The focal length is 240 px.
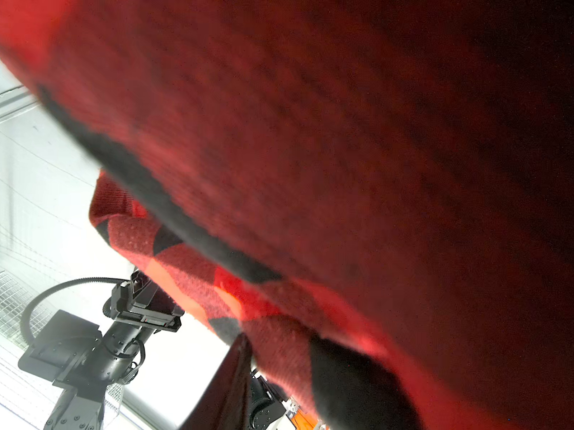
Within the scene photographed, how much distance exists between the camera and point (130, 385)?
689 millimetres

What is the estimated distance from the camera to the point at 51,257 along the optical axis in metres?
0.588

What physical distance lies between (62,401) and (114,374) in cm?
6.3

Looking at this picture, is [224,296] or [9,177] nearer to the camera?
[224,296]

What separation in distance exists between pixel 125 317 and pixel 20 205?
48.7cm

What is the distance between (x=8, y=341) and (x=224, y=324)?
30.80 inches

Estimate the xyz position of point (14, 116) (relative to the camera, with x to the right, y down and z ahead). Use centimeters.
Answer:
(-63.5, -21.4, 54.1)

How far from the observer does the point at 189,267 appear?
0.102m

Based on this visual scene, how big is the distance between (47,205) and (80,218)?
0.070 m

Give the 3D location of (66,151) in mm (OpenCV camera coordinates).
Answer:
(-549, -148, 584)

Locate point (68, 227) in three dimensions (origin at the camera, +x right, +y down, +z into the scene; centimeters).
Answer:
(-55.4, 2.9, 59.8)

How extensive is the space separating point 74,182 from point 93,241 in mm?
146

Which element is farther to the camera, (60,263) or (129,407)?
(129,407)

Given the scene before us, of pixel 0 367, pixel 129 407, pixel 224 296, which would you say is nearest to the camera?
pixel 224 296

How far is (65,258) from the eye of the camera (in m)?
0.599

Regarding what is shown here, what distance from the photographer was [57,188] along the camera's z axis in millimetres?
582

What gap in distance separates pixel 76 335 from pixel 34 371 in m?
0.056

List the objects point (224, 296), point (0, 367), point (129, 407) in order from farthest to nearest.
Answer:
1. point (129, 407)
2. point (0, 367)
3. point (224, 296)

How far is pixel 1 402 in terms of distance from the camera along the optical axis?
523 mm

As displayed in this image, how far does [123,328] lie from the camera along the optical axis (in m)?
0.345

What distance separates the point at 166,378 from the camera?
0.725 metres

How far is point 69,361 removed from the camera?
33.5 cm
